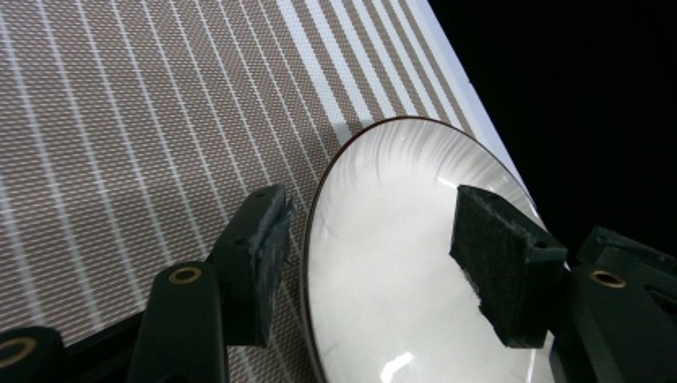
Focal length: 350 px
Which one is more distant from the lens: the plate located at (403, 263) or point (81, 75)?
the plate located at (403, 263)
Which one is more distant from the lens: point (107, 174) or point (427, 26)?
point (427, 26)
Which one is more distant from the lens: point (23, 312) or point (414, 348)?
point (414, 348)
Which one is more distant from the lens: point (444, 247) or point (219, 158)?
point (444, 247)
